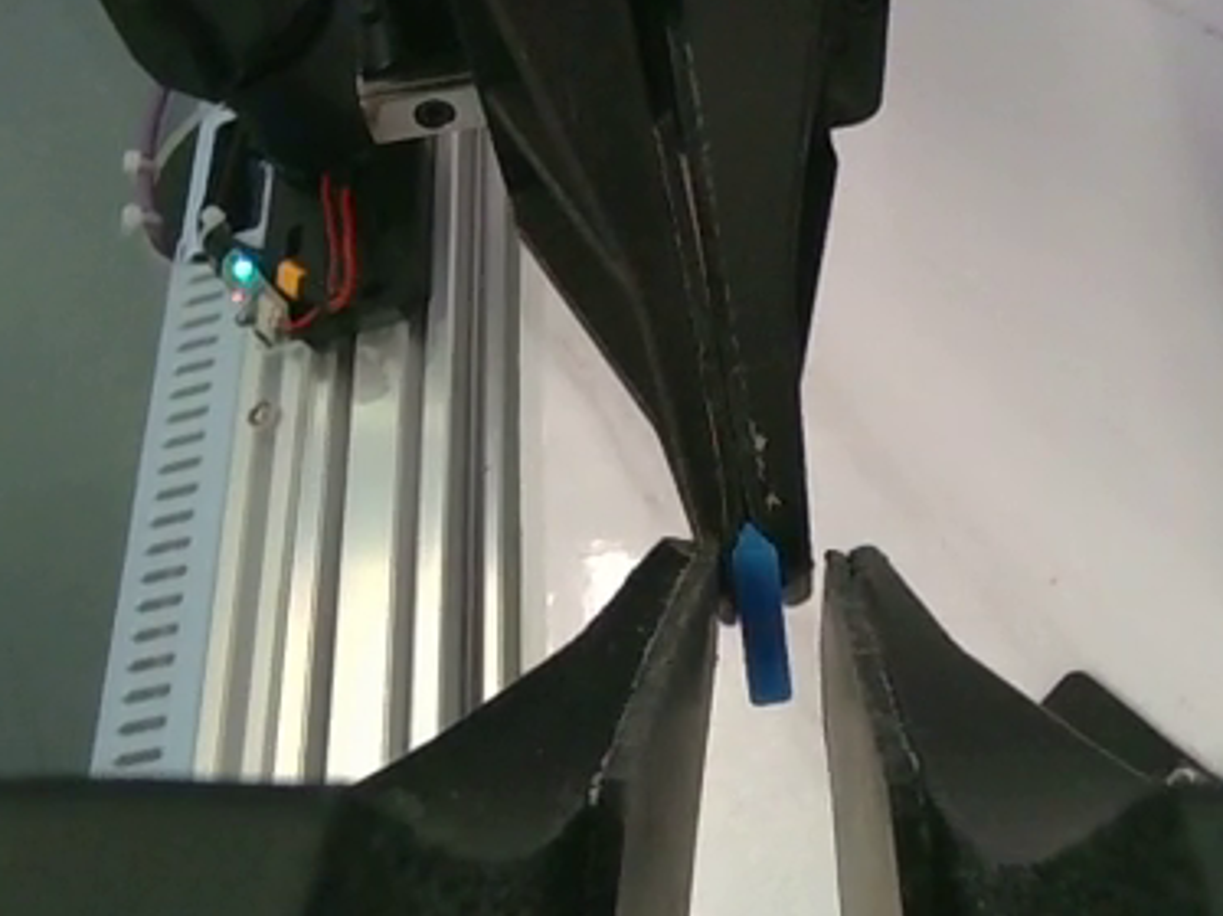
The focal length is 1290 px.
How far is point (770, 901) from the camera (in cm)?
34.6
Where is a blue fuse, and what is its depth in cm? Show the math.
Position in the image: (757, 567)
Edge pixels: (750, 524), (768, 703)
Span in pixels = sqrt((768 - 750)^2 + (703 - 524)^2) = 180 px
Physical span: about 2.1 cm
Distance from the camera = focal length * physical span / span in pixels = 1290 * 2.1 / 180 = 15.1 cm
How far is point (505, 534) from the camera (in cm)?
43.0
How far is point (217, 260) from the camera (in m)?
0.519
